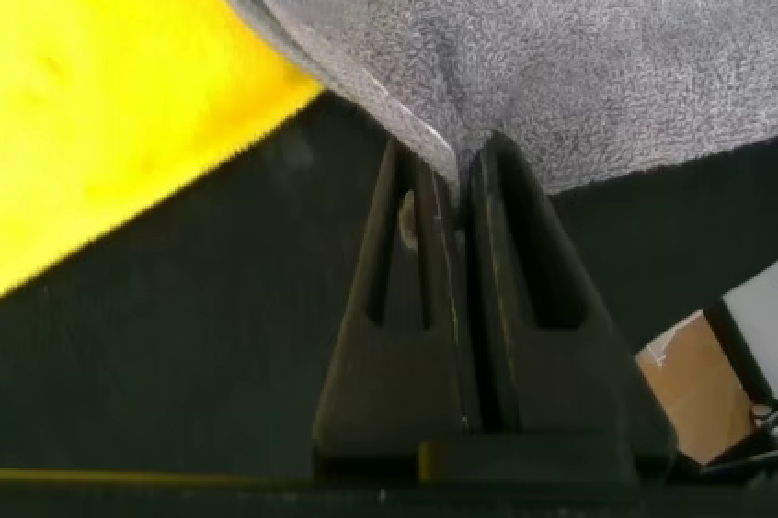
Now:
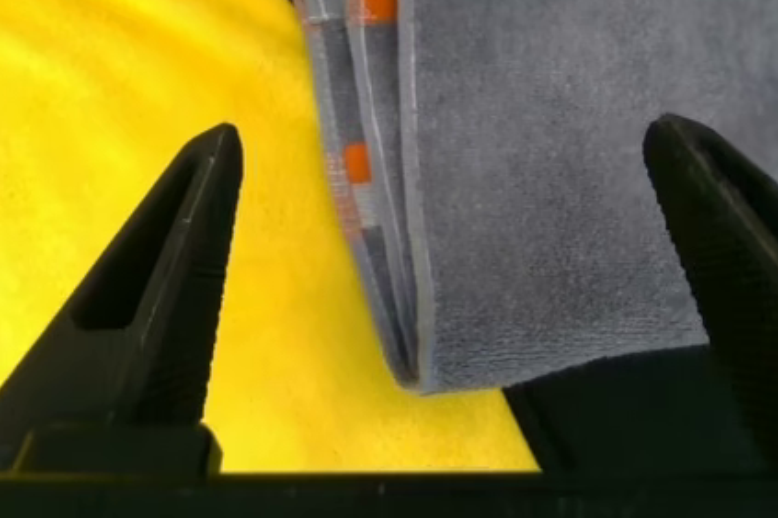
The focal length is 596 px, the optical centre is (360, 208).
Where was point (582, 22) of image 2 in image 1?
out of view
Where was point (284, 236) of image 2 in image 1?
out of view
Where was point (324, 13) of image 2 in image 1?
out of view
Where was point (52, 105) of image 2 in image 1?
out of view
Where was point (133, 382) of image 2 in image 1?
on the gripper
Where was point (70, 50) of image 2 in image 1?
out of view
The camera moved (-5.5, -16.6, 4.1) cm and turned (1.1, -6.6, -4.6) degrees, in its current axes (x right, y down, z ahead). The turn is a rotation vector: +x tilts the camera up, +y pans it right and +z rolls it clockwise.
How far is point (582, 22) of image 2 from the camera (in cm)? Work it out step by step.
Match in image 1: out of view, so can't triangulate
Depth by eye ≈ 21.4 cm
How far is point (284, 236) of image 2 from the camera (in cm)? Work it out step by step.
Match in image 1: out of view, so can't triangulate
Depth by eye ≈ 20.3 cm
